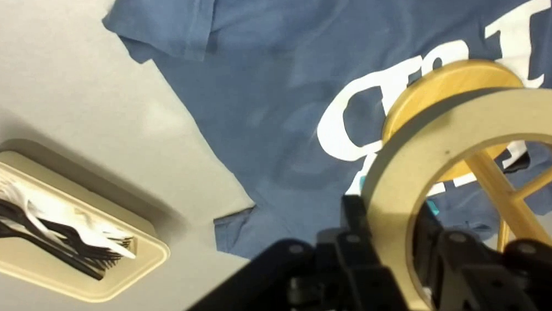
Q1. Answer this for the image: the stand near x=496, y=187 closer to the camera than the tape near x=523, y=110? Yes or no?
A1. No.

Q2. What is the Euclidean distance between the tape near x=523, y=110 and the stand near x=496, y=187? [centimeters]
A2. Around 26.0 cm.

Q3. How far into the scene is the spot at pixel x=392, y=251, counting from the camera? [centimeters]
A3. About 14.4 cm.

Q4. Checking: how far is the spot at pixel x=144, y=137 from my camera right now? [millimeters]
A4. Approximately 439 mm.

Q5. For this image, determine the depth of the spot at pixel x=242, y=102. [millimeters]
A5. About 415 mm.

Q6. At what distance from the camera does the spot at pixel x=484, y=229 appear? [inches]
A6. Somewhere near 22.3 in.

